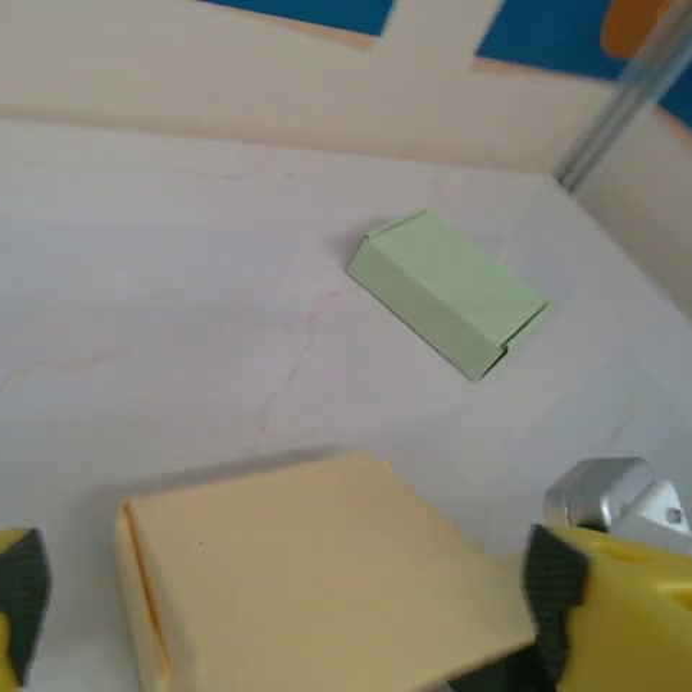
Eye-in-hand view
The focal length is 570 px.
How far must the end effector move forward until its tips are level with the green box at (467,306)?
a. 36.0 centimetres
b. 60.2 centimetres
a. 36.0 centimetres
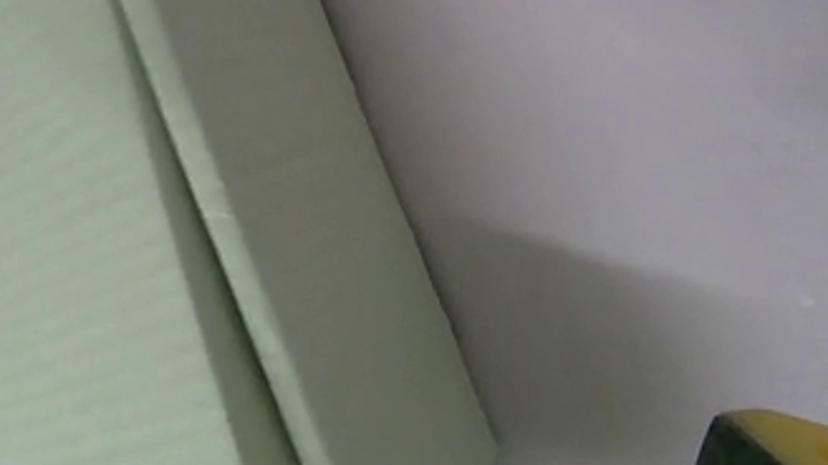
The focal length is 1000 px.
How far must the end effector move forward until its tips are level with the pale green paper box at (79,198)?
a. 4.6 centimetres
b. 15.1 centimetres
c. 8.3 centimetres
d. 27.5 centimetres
a. 4.6 centimetres
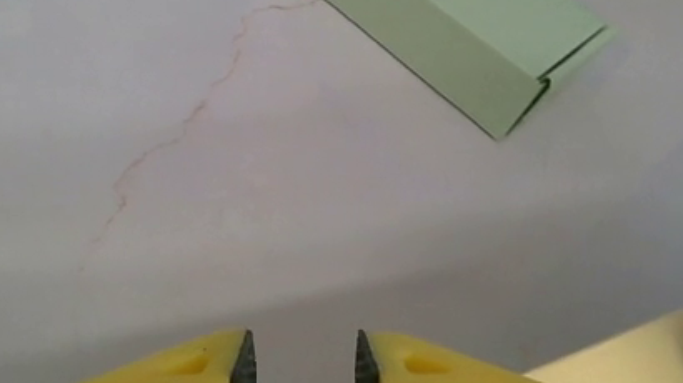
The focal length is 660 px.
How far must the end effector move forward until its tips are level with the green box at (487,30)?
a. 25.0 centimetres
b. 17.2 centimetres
a. 25.0 centimetres
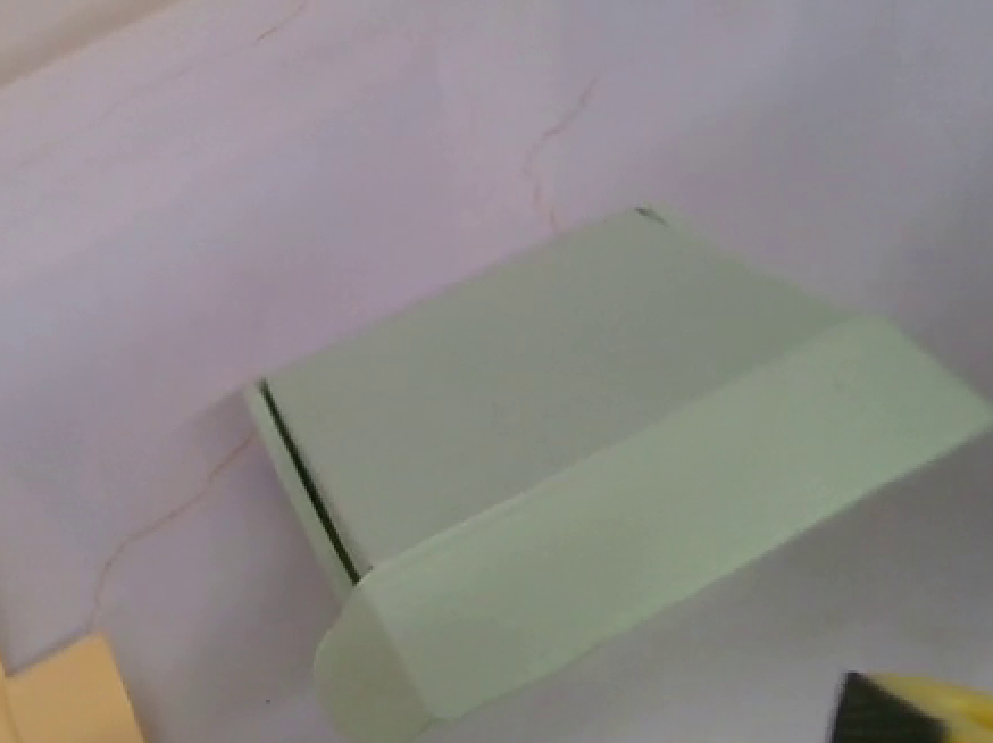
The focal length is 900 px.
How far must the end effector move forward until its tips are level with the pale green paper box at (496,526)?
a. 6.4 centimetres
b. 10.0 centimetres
b. 10.0 centimetres
